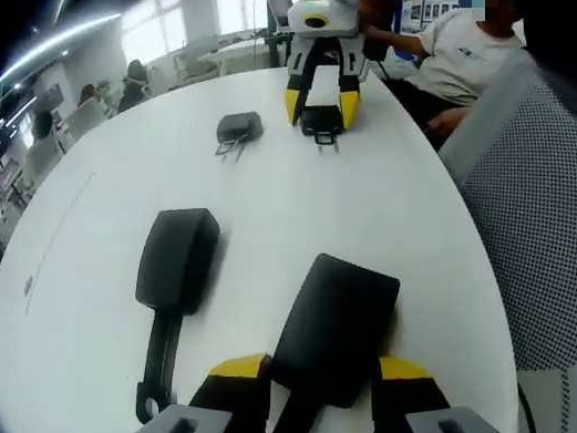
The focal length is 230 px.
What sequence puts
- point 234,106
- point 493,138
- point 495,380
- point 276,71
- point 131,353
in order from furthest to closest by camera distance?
1. point 276,71
2. point 234,106
3. point 493,138
4. point 131,353
5. point 495,380

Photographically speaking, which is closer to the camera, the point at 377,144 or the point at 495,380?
the point at 495,380

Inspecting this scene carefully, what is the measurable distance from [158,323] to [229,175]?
0.525 feet

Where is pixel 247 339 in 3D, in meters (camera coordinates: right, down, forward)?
(-0.027, 0.074, 0.129)

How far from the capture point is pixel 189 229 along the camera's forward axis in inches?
6.19

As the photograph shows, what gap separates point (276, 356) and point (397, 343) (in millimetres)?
75

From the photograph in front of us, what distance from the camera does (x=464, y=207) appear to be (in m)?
0.184

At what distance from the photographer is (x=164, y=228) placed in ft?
0.523

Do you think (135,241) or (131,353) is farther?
(135,241)

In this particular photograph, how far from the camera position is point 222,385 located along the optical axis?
7.0 cm

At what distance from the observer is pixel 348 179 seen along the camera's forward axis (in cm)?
21.8

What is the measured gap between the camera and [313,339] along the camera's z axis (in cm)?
10.2

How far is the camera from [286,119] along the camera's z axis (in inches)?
12.76

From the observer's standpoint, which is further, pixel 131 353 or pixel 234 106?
pixel 234 106

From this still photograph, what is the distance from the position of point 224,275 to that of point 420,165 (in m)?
0.228

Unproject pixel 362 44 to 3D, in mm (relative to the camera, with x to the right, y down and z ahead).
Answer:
(82, -221, 228)

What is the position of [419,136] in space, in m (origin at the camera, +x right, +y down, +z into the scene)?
(0.175, -0.116, 0.276)

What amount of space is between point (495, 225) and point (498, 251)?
2.8 cm

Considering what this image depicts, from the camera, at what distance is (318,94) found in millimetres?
396

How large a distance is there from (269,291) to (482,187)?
0.237 metres

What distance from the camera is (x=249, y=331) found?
0.132 metres

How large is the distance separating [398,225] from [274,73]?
0.571 m

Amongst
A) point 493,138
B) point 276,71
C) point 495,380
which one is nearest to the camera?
point 495,380
